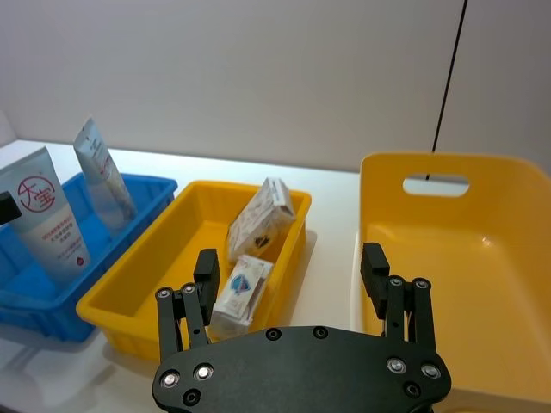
<question>What is the depth value of the red round logo located at (x=37, y=194)? Report lengths in cm.</question>
<answer>approx. 33.7 cm</answer>
<question>Let's figure out how wide the red round logo located at (x=37, y=194) is. Report lengths in cm.</question>
<answer>approx. 3.2 cm</answer>
<question>Depth of the slim translucent bluish bottle located at (x=103, y=173) from the viewer? Report lengths in cm.</question>
<answer>approx. 41.5 cm</answer>
